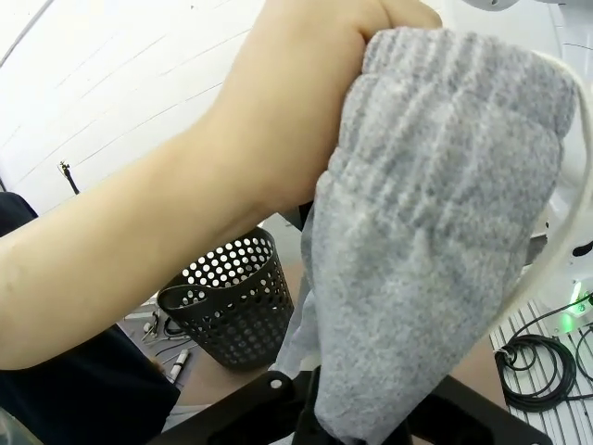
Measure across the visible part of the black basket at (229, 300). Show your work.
Actual span: about 20.6 cm
Edge pixels: (199, 344), (279, 263)
Span in the image = sqrt((279 - 199)^2 + (344 - 263)^2) = 114 px
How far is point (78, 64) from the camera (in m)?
1.63
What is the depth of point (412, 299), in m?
0.06
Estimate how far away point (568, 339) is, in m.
0.49
